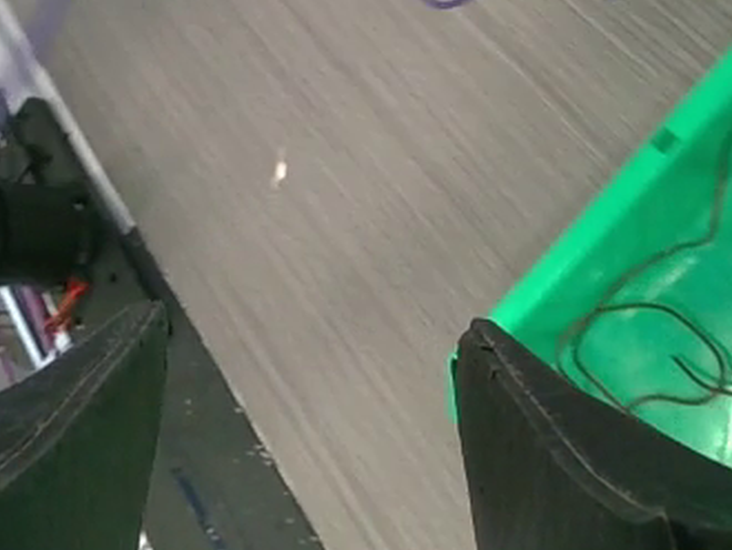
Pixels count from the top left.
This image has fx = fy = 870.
<question>distance camera pixel column 717, row 413</question>
<answer>33.4 cm</answer>
<question>Estimate the camera's range to pixel column 619, row 240.</question>
<answer>29.5 cm</answer>
<question>What's the distance from my viewpoint to pixel column 127, row 205?</question>
<answer>51.7 cm</answer>
<question>Which one is closer to the lens, pixel column 424, row 324 or pixel column 489, row 469, in this image?</question>
<answer>Pixel column 489, row 469</answer>
<question>Which is closer to the camera if you compare pixel column 524, row 96 and pixel column 491, row 402?</question>
<answer>Pixel column 491, row 402</answer>
<question>Distance between pixel column 127, row 205 and pixel column 489, row 469 please</question>
<answer>43.5 cm</answer>
